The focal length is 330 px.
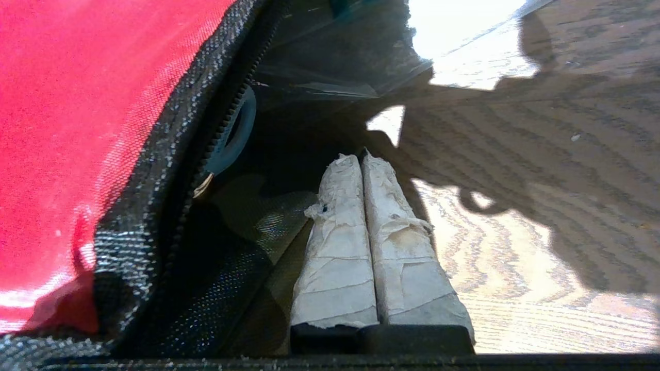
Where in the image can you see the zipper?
[226,129]

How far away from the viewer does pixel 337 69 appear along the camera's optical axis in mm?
174

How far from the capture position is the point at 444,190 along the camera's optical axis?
18.6cm

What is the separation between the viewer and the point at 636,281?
16.9cm

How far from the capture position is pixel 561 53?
13.4cm

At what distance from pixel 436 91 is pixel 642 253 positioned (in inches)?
5.08

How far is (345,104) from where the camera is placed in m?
0.183

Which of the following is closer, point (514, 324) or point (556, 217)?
point (556, 217)

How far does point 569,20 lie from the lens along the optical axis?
128mm

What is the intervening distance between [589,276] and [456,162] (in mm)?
96

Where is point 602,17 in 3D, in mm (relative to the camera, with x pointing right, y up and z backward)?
(103, 65, -124)

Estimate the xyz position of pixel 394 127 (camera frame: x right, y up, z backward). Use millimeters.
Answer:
(34, 33, -179)

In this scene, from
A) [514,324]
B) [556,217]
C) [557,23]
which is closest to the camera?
[557,23]

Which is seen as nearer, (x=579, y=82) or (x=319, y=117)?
(x=579, y=82)

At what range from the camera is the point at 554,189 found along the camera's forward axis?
16.2cm

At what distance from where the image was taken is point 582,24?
12.7cm

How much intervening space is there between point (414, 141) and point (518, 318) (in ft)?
0.446

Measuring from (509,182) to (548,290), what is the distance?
76 mm
